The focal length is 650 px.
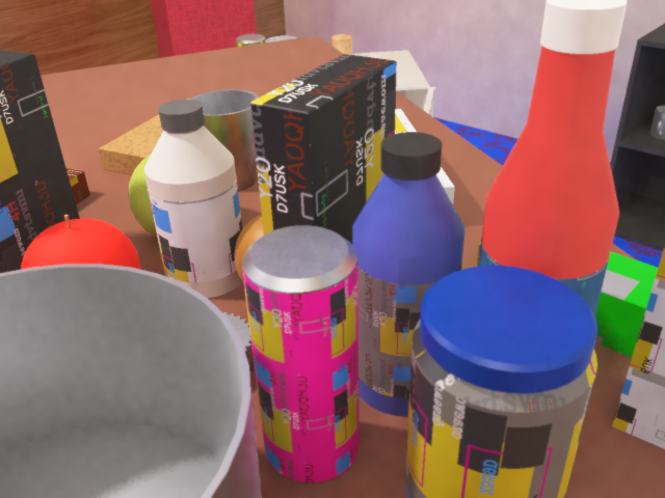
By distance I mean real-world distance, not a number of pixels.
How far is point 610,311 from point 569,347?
0.186m

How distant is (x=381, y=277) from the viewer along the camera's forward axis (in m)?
0.339

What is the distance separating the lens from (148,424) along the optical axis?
14.95 inches

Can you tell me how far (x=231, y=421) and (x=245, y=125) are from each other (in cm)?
34.4

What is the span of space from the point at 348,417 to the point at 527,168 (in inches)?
5.87

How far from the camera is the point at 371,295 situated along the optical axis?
35.0cm

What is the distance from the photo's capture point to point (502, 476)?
0.276m

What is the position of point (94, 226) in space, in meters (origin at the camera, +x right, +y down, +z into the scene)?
(-0.165, -0.015, 0.443)

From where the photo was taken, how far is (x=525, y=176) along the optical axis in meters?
0.296

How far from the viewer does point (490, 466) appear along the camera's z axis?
274 millimetres

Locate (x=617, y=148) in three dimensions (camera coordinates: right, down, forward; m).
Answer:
(0.901, -0.318, 2.115)

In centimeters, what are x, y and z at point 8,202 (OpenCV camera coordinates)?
(-23.5, -3.4, 46.2)

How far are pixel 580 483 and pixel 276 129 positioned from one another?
244 millimetres

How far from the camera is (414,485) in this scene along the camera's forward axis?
0.318 m

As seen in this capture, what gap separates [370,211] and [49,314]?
0.178 m

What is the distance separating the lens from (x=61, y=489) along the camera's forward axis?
1.128 feet

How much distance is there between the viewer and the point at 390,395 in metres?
0.382
